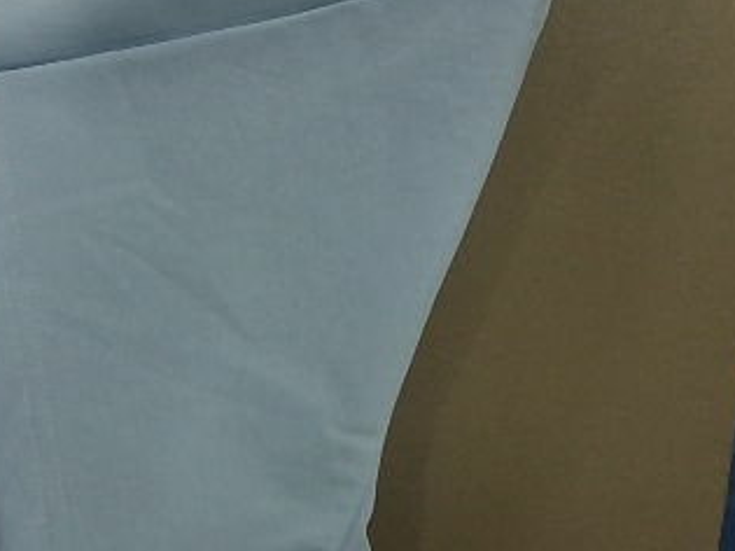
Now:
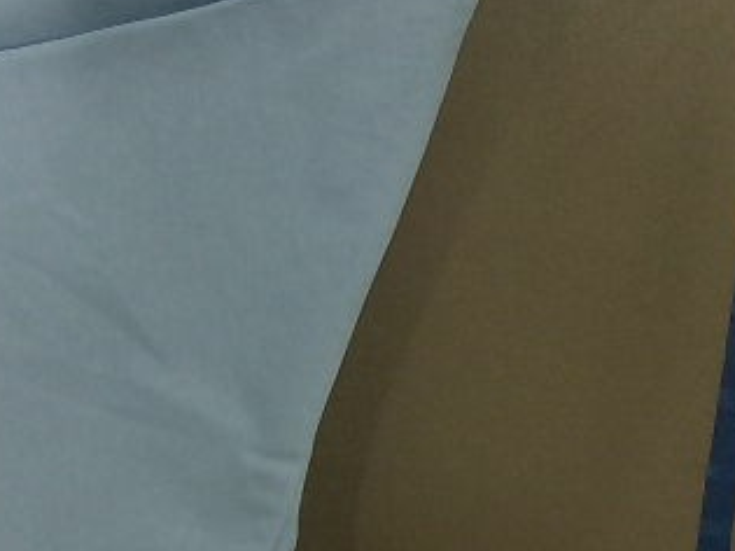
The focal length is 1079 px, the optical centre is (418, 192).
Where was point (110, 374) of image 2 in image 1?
[203, 353]
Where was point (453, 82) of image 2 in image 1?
[523, 89]
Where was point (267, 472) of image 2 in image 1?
[348, 446]
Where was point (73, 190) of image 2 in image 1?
[169, 182]
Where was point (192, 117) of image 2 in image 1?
[281, 117]
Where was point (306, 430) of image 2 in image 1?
[385, 408]
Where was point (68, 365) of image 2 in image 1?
[164, 343]
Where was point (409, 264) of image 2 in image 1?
[479, 257]
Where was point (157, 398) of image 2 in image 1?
[246, 375]
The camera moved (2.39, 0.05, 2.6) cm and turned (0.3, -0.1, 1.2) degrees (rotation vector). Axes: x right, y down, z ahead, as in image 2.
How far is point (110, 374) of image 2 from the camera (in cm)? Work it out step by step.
Match in image 1: (203, 353)
Lens distortion: small
Without the rotation = (203, 353) rotated by (-0.3, 0.1, -1.2) degrees = (208, 363)
Disparity in x = 208 − 110 = 98 px
Pixels from centre = 208 − 418 = -210 px
Depth = (focal length × move right − pixels from centre × move ahead) / disparity = (1079 × 2.39 − (-210) × 2.6) / 98 = (2578.81 − (-546)) / 98 = 3124.81 / 98 = 31.9 cm
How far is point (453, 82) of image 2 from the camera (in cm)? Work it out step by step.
Match in image 1: (523, 89)
Lens distortion: small
Without the rotation = (523, 89) rotated by (-0.3, 0.1, -1.2) degrees = (523, 92)
Disparity in x = 523 − 453 = 70 px
Pixels from centre = 523 − 418 = 105 px
Depth = (focal length × move right − pixels from centre × move ahead) / disparity = (1079 × 2.39 − 105 × 2.6) / 70 = (2578.81 − 273) / 70 = 2305.81 / 70 = 32.9 cm
